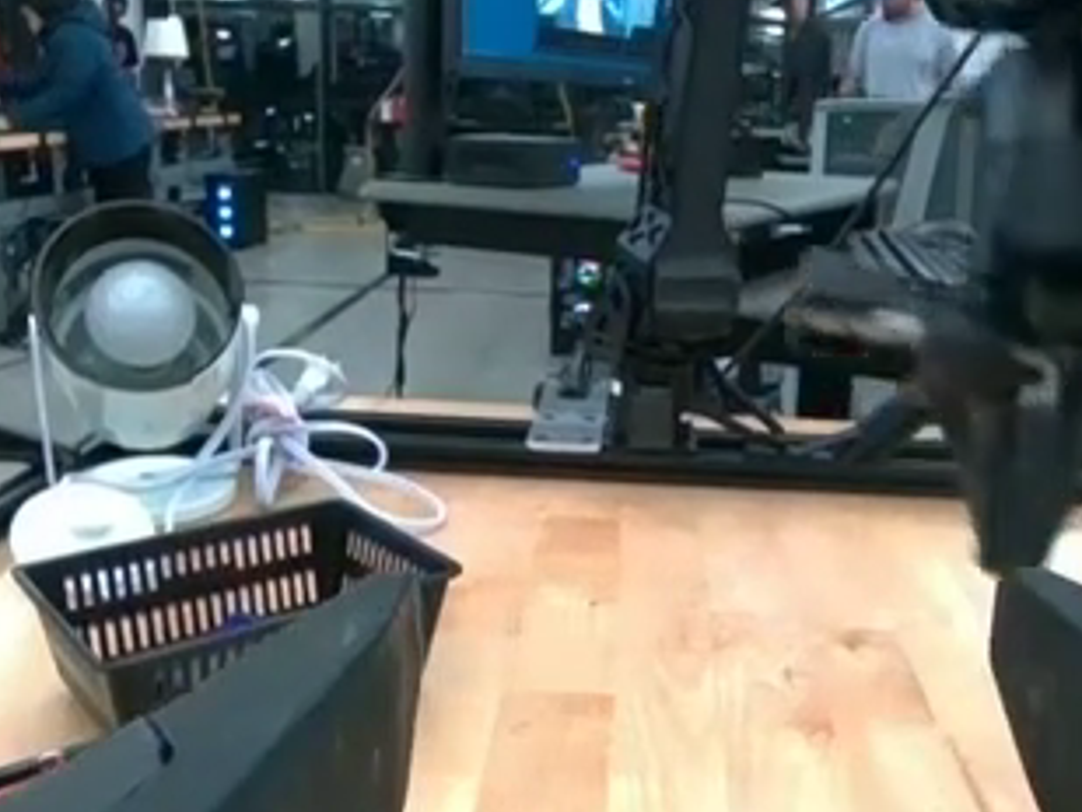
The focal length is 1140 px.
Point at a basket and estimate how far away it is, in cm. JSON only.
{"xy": [155, 607], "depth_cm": 51.5}
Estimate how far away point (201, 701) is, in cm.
7.7
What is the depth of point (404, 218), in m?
1.277
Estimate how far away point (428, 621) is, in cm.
49.4
